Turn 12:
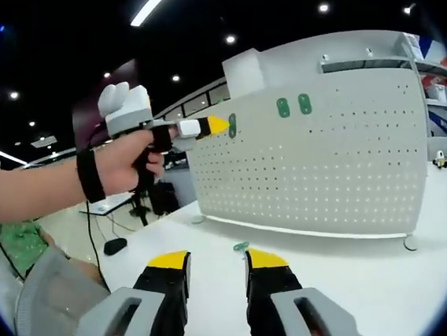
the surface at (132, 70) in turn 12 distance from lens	600 mm
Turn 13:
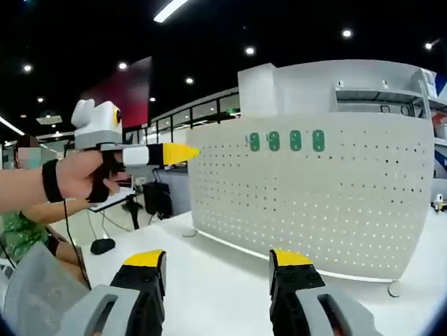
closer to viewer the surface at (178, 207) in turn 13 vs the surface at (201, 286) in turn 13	the surface at (201, 286) in turn 13
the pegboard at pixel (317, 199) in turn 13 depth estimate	311 mm
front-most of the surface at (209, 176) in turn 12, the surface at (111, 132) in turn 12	the surface at (111, 132) in turn 12
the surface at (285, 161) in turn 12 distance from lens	370 mm
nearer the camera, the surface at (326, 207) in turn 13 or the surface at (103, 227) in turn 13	the surface at (326, 207) in turn 13
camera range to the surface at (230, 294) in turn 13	281 mm
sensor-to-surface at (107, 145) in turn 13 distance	177 mm
